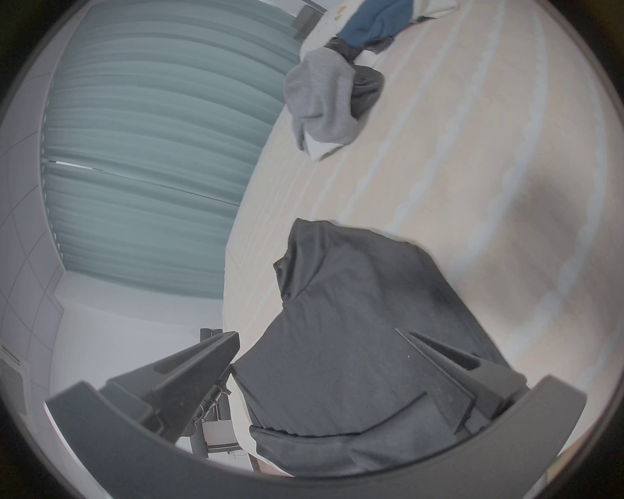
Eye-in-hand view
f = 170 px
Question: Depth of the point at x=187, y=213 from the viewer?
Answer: 136.9 centimeters.

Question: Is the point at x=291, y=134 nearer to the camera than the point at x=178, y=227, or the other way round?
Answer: The point at x=291, y=134.

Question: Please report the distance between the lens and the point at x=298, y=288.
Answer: 27.9 centimeters.

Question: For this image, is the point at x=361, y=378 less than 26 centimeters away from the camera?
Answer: Yes.

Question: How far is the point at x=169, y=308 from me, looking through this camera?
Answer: 177.0 centimeters.

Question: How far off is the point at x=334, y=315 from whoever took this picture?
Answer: 20.7 centimeters.

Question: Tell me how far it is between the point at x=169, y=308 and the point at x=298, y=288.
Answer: 252.2 centimeters.

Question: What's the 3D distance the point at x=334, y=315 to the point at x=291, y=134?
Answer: 60.4 centimeters.

